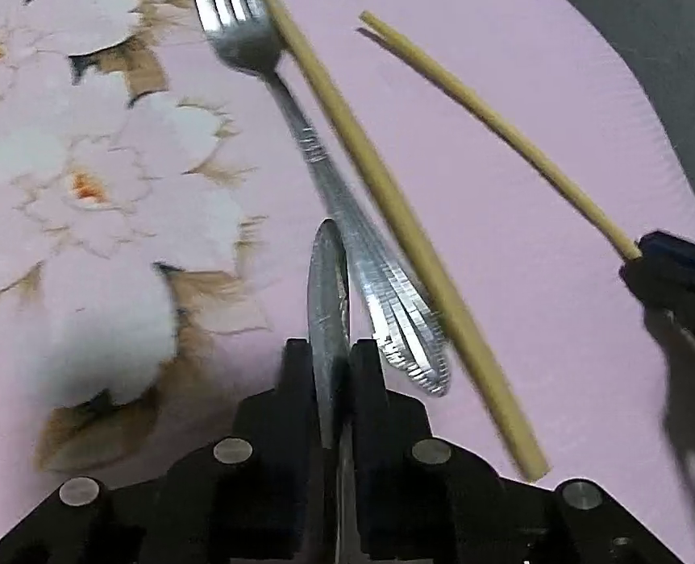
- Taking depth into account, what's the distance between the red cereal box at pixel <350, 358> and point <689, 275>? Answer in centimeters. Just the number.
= No red cereal box visible.
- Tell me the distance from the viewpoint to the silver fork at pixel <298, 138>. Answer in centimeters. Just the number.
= 15.1
